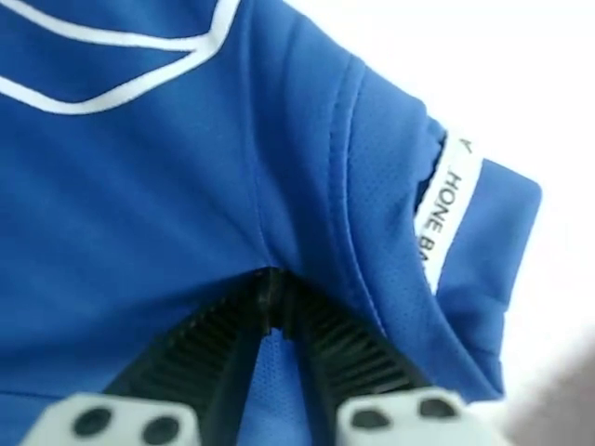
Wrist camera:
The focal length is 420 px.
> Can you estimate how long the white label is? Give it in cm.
around 3.5 centimeters
